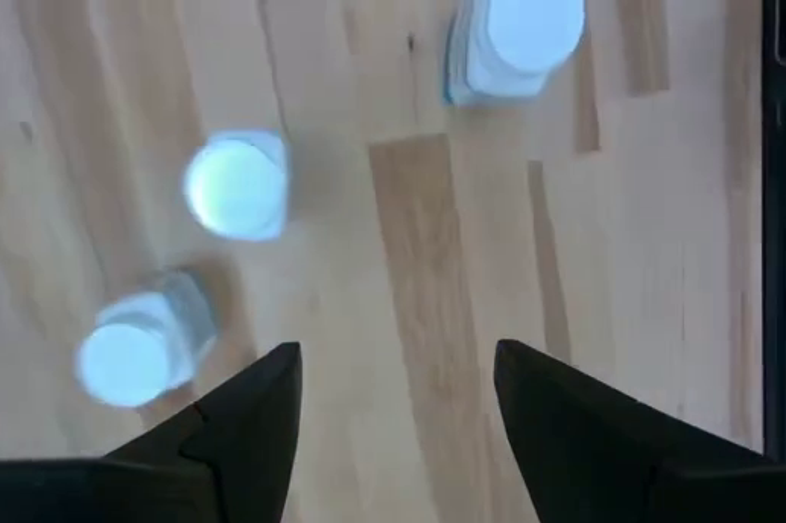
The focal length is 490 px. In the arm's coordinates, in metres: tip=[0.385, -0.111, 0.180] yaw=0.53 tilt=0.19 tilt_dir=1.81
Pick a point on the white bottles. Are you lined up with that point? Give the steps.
White bottles: at (234, 186)
Where the gripper would land: (355, 260)
Error right in the picture ≈ -0.051 m
Error up in the picture ≈ 0.041 m
Picture right, in the arm's axes = (cos(yaw), sin(yaw)) = (cos(0.53), sin(0.53)) = (0.863, 0.506)
Picture up, in the arm's axes = (-sin(yaw), cos(yaw)) = (-0.506, 0.863)
Move = error right × picture right + error up × picture up = -0.051 × (0.863, 0.506) + 0.041 × (-0.506, 0.863) = (-0.065, 0.010) m
New position = tip + move = (0.385, -0.111) + (-0.065, 0.010) = (0.320, -0.101) m
Distance to move = √((-0.065)² + 0.010²) = 0.066 m
Lined up (within 0.02 m)? 0.066 ≥ 0.02, so no
